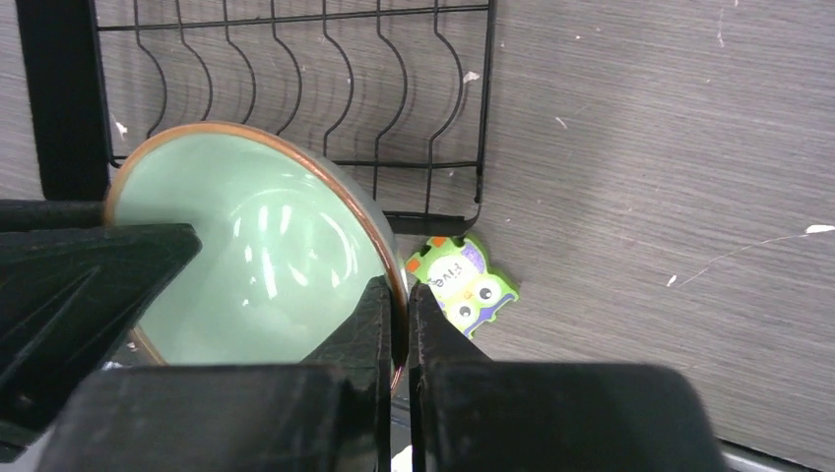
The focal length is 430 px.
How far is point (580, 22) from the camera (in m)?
0.254
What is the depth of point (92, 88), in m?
0.301
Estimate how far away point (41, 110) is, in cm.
26.9
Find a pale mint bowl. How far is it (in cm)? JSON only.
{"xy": [290, 226], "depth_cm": 16.7}
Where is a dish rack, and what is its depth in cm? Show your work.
Pixel: (372, 56)
Opposite edges: (32, 117), (487, 117)
Span in pixels = 487 − 32 = 455 px
Physical span ≈ 29.0 cm
Distance from the camera = focal length × physical span ÷ span in pixels = 430 × 29.0 ÷ 455 = 27.4 cm
